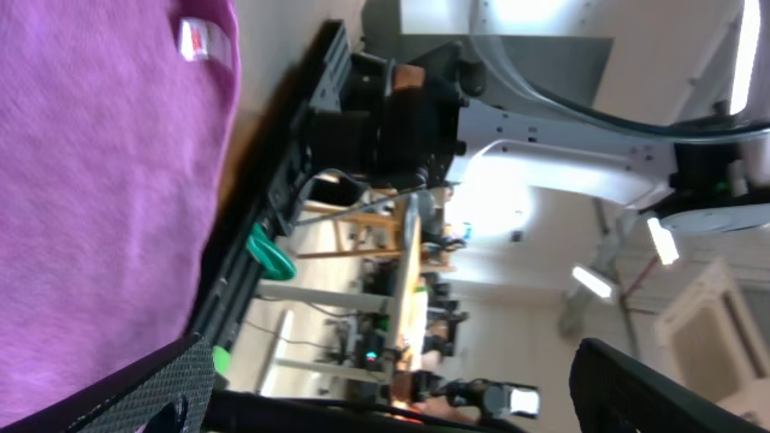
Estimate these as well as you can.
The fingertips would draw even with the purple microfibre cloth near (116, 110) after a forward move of 13.1 cm.
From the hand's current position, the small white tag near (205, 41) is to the left.
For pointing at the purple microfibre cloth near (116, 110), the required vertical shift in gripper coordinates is up.
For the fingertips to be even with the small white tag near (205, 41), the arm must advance 20.7 cm.
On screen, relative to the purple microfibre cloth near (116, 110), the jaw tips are lower.
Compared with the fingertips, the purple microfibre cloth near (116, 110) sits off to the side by 13.9 cm to the left.
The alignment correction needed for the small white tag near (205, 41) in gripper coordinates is 11.9 cm to the left and 6.4 cm up.
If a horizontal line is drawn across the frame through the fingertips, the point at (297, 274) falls above it.
